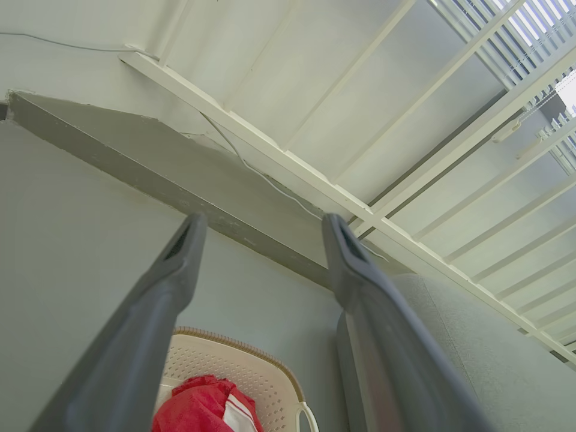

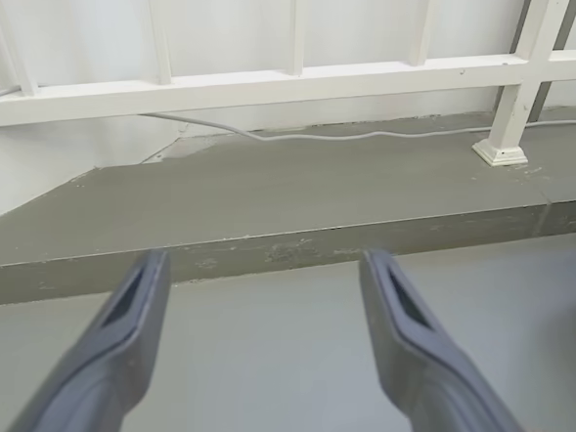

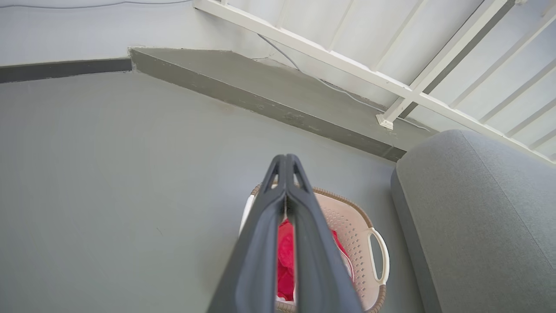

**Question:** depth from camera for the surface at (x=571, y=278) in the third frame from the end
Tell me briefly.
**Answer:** 123.0 cm.

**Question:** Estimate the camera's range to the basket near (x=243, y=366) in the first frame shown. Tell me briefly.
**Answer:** Close to 51.1 cm.

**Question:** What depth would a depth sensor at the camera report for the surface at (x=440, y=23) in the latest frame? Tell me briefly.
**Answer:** The depth is 77.9 cm.

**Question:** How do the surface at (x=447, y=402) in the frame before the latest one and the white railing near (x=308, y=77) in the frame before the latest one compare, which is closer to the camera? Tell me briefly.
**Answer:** The nearer one is the surface at (x=447, y=402) in the frame before the latest one.

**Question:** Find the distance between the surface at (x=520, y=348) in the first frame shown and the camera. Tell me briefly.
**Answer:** Looks like 66.2 cm.

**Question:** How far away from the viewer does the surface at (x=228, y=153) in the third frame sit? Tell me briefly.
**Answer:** It's 61.9 cm away.

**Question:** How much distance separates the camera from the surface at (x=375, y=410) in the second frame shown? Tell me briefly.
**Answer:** About 56.2 cm from the camera.

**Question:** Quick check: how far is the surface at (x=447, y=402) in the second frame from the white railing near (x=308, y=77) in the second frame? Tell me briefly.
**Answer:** It's about 67.4 cm.

